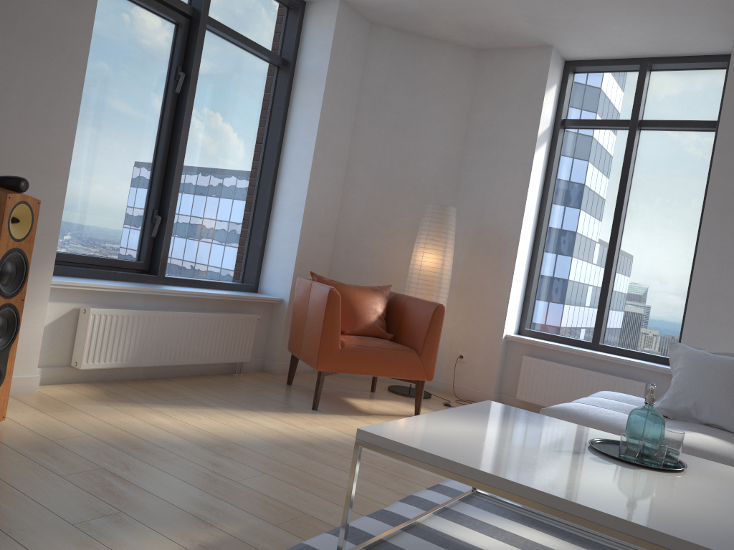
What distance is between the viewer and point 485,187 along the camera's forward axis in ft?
17.8

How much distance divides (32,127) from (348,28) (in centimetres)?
277

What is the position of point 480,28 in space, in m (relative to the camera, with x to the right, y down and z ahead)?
(0.91, -1.98, 5.10)

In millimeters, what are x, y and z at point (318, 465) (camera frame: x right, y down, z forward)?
(-227, 894, 2986)

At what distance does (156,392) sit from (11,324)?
1.21m

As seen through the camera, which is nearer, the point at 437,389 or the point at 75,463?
the point at 75,463

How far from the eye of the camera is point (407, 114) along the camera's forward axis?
5452 mm

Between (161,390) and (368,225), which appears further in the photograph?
(368,225)

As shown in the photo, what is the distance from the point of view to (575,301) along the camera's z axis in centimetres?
538

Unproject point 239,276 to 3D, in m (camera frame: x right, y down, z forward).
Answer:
(-1.04, 0.01, 5.16)

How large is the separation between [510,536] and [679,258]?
3.34 meters

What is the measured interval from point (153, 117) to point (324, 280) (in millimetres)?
1603

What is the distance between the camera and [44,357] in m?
3.56

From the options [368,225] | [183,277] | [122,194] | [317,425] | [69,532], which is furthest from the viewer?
[368,225]

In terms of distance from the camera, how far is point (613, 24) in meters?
4.63

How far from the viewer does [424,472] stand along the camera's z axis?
3.15 metres

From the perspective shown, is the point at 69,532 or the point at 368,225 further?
the point at 368,225

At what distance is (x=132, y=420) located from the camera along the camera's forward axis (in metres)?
3.19

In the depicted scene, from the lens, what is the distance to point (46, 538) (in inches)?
74.5

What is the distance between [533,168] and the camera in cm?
524

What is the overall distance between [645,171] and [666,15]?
1261mm

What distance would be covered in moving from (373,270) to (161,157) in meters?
1.99

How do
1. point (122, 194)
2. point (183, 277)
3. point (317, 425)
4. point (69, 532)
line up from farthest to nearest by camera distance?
1. point (183, 277)
2. point (122, 194)
3. point (317, 425)
4. point (69, 532)
